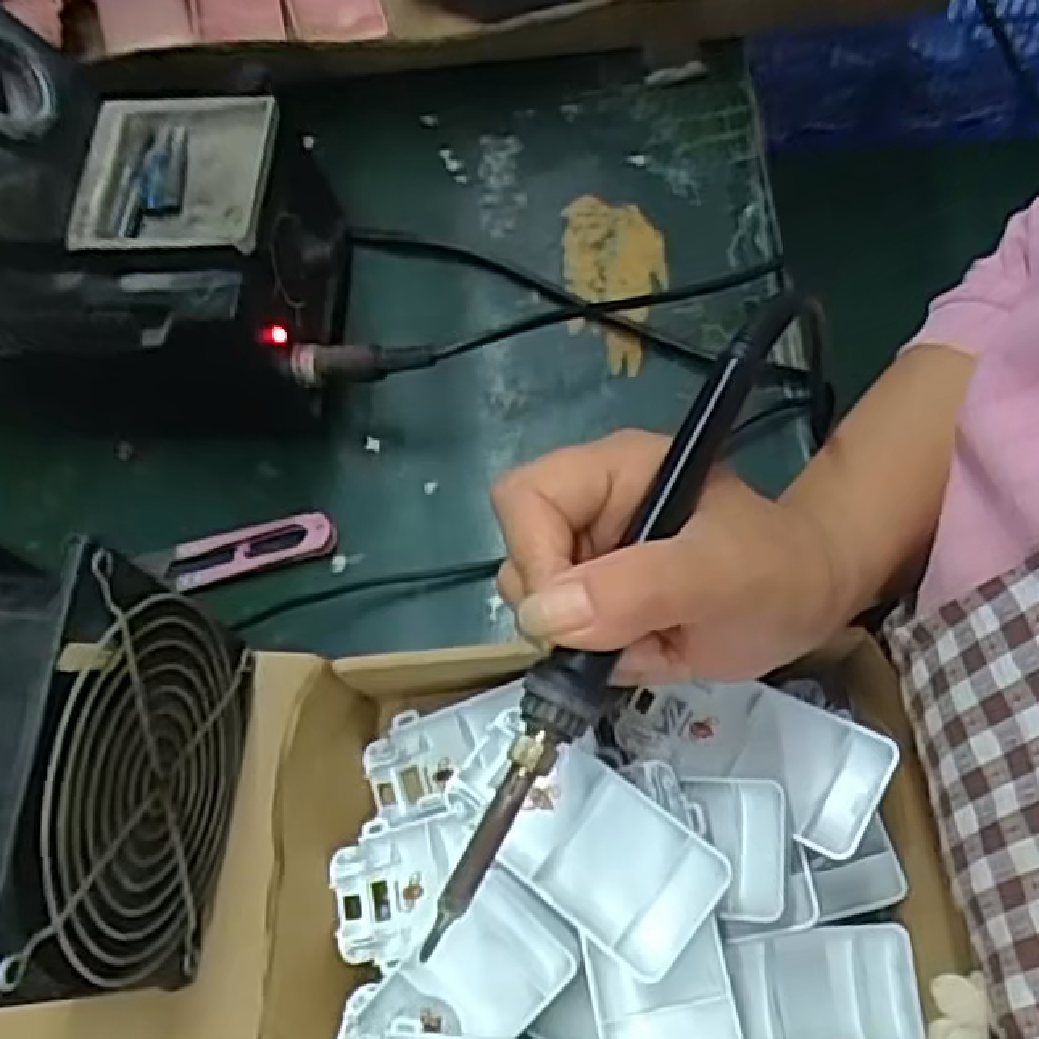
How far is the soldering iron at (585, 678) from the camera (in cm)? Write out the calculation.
Edge pixels: (805, 303), (422, 945)
Actual span parallel to the image plane: about 21.1 cm
Span in pixels = sqrt((805 - 422)^2 + (945 - 303)^2) = 748 px
Focal length: about 1030 px
Depth = focal length * actual span / span in pixels = 1030 * 21.1 / 748 = 29.1 cm
